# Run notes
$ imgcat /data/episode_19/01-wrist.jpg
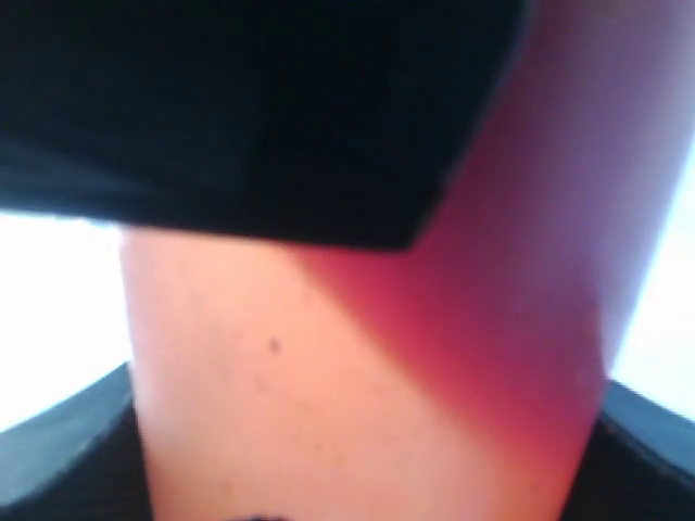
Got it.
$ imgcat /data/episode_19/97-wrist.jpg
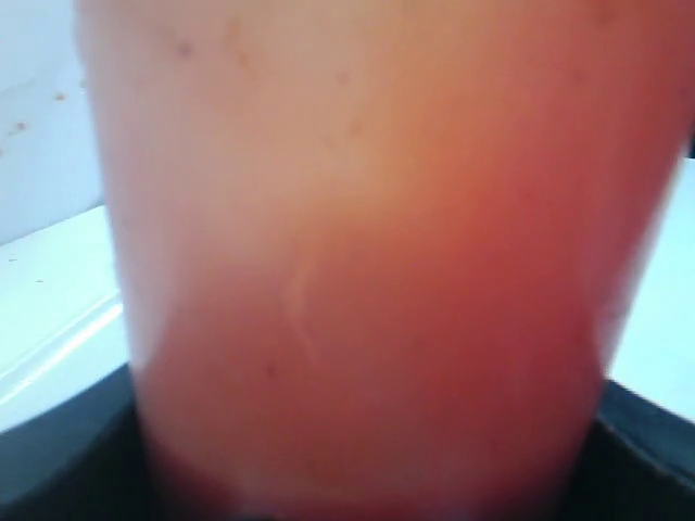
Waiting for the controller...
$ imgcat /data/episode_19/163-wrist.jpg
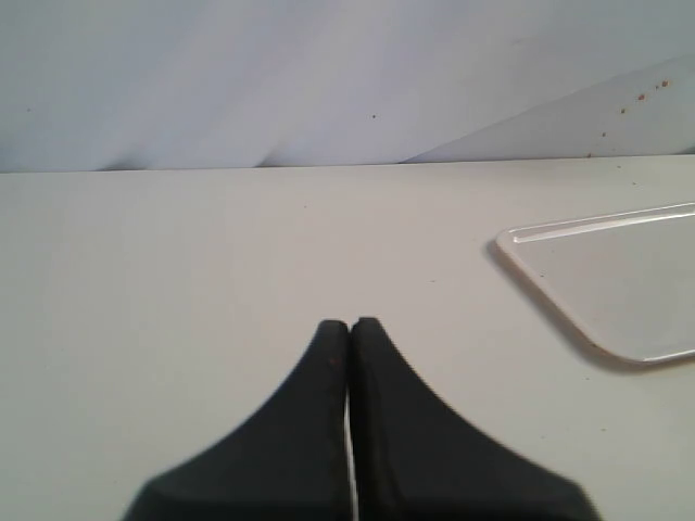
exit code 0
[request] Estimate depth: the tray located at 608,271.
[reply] 47.7cm
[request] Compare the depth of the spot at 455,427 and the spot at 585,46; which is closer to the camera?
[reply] the spot at 455,427
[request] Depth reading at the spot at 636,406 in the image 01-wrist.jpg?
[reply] 8.4cm
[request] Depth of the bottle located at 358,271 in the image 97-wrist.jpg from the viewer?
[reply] 5.9cm
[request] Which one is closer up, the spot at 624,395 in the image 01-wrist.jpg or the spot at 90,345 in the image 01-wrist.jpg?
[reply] the spot at 624,395 in the image 01-wrist.jpg
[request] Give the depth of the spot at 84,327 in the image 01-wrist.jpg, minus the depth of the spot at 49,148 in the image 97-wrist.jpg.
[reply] 8.8cm
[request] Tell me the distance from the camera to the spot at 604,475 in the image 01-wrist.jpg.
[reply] 7.9cm
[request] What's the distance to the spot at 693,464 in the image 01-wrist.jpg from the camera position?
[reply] 7.0cm
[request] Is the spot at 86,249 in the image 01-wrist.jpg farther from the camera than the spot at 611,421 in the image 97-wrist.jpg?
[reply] yep
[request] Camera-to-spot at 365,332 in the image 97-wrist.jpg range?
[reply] 6.1cm
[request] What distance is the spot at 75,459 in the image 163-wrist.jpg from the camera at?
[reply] 31.9cm
